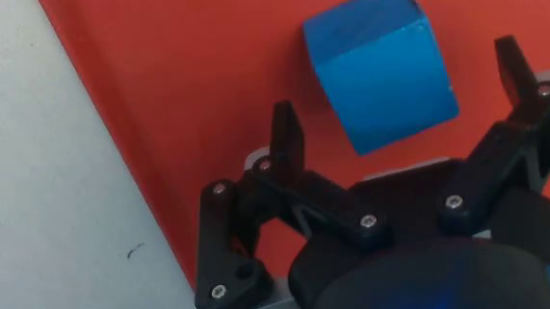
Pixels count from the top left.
Do you know how wide the large blue block at (373, 50) is? Use inches. Answer in JSON. Answer: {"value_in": 1.8}
the large blue block at (373, 50) vs the red tray at (176, 14), which is further away
Answer in JSON. Answer: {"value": "red tray"}
